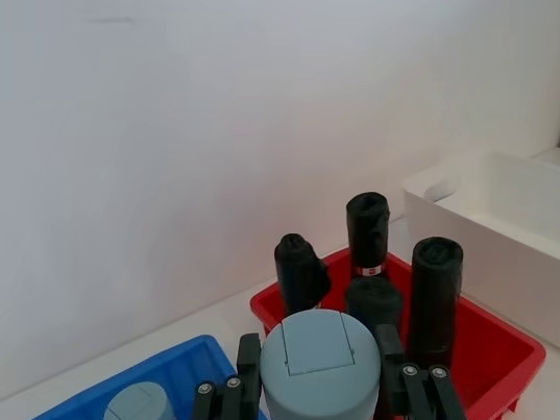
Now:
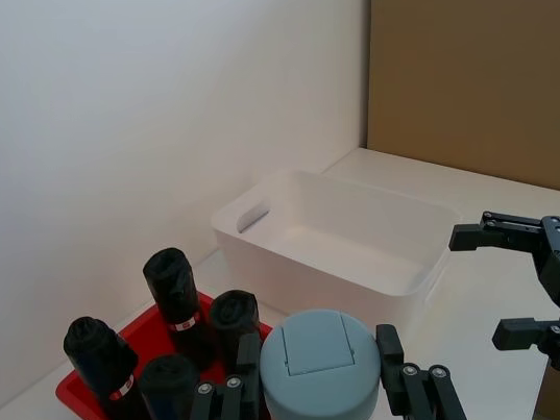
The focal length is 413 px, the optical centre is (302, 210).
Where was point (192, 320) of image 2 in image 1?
[378, 268]
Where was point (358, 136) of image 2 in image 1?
[558, 136]
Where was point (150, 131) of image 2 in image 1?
[358, 89]
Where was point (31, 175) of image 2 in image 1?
[259, 110]
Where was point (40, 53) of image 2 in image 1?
[287, 0]
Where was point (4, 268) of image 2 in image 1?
[223, 188]
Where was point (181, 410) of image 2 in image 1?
hidden
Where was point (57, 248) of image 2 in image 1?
[264, 182]
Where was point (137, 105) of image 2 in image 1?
[352, 61]
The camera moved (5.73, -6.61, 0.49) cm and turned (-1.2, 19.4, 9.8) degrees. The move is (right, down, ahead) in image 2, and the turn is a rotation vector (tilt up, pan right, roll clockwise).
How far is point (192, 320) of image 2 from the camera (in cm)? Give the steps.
Match in image 1: (378, 268)
Lens distortion: small
Without the rotation = (378, 268) rotated by (1.2, -19.4, -9.8) degrees = (245, 257)
Parallax in y = 257 - 320 = -63 px
Pixels from centre = 257 - 210 = 47 px
Depth = (focal length × move down - pixels from centre × move ahead) / parallax = (413 × (-6.61) - 47 × 0.49) / (-63) = (-2729.93 - 23.03) / (-63) = -2752.96 / (-63) = 43.7 cm
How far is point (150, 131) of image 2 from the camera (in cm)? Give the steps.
Match in image 1: (358, 89)
Lens distortion: small
Without the rotation = (358, 89) rotated by (1.2, -19.4, -9.8) degrees = (194, 81)
Parallax in y = 81 - 131 = -50 px
Pixels from centre = 81 - 210 = -129 px
Depth = (focal length × move down - pixels from centre × move ahead) / parallax = (413 × (-6.61) - (-129) × 0.49) / (-50) = (-2729.93 - (-63.21)) / (-50) = -2666.72 / (-50) = 53.3 cm
